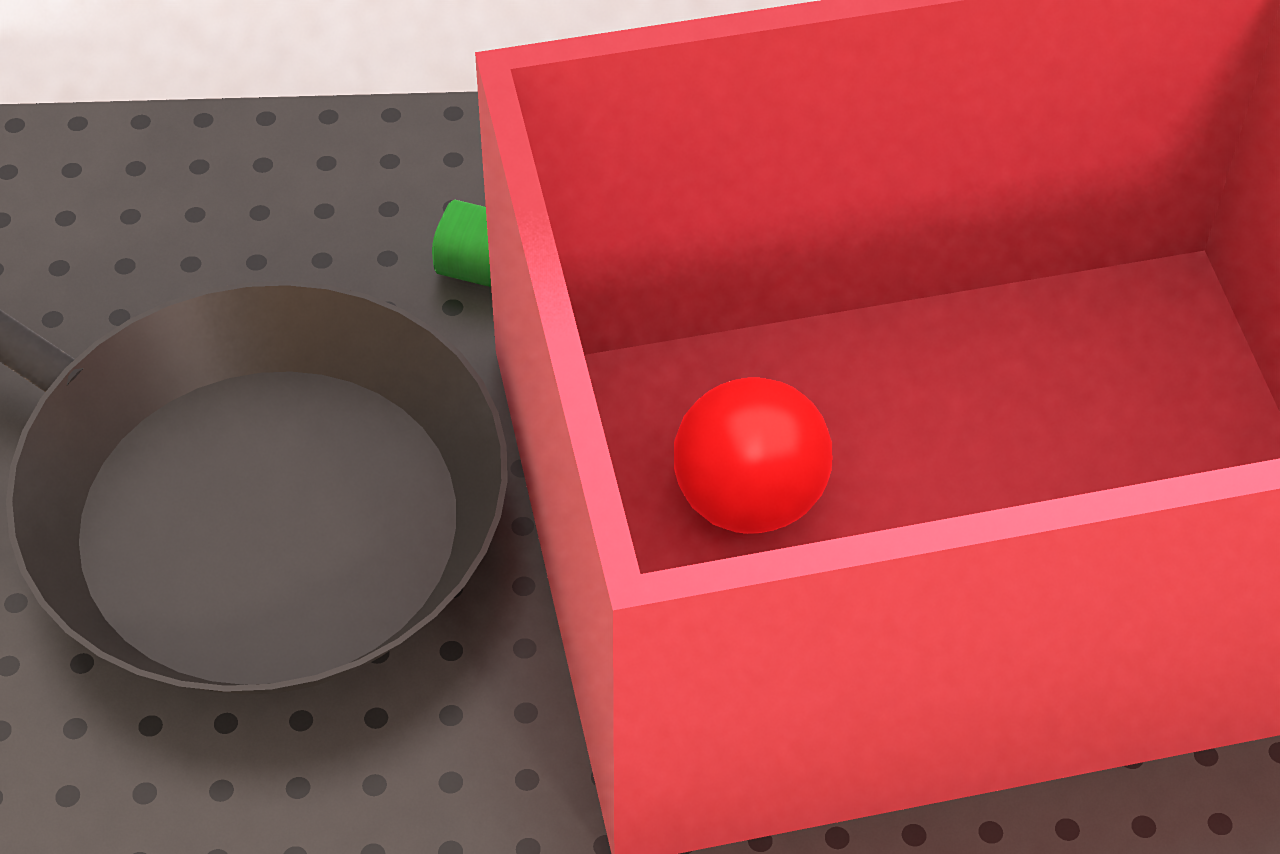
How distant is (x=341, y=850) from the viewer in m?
1.08

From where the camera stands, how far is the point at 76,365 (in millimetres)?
1190

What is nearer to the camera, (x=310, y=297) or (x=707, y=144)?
(x=707, y=144)

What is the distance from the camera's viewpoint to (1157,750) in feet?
3.63

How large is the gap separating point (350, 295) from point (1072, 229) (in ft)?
1.24

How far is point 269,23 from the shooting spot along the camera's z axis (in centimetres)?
150.7

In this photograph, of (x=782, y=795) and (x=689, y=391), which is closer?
(x=782, y=795)

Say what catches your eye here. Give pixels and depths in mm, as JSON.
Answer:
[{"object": "pan", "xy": [252, 484], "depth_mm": 1198}]

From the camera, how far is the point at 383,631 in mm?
1148

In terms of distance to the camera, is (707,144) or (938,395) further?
(938,395)

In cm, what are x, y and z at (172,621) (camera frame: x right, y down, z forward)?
(-22.5, 9.4, 115.1)

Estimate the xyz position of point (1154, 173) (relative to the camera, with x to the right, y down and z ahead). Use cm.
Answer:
(26.4, -13.0, 123.0)

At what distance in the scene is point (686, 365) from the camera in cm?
124.5

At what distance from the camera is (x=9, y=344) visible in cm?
119.2

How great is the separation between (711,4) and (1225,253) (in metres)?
0.40

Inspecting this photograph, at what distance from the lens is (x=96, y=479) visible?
119.9 centimetres

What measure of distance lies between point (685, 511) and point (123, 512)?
27.9 cm

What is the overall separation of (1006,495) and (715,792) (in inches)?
9.81
